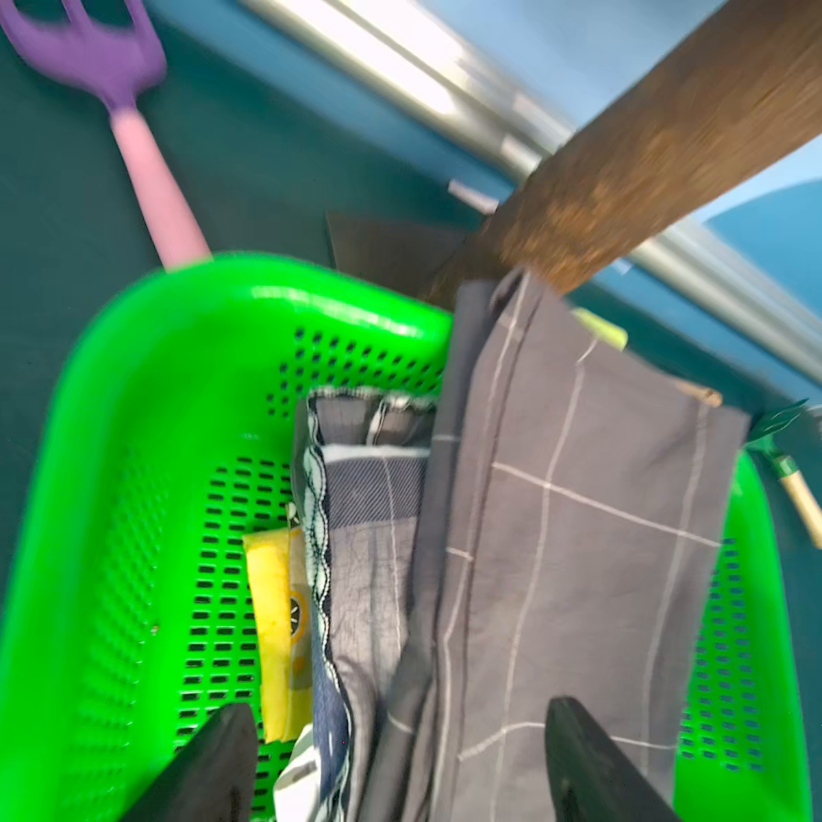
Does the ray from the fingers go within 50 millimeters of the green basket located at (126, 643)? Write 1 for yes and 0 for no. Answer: 0
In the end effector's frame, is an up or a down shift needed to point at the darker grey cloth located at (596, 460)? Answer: down
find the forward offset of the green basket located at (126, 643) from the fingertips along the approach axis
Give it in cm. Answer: 5.3 centimeters
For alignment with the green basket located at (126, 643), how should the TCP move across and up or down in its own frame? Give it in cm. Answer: left: 10.2 centimeters and down: 5.5 centimeters
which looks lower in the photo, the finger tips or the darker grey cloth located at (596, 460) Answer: the finger tips
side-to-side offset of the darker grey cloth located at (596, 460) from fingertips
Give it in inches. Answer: right: 3.4 inches
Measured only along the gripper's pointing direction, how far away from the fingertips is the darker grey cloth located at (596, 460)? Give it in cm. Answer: 11.5 centimeters
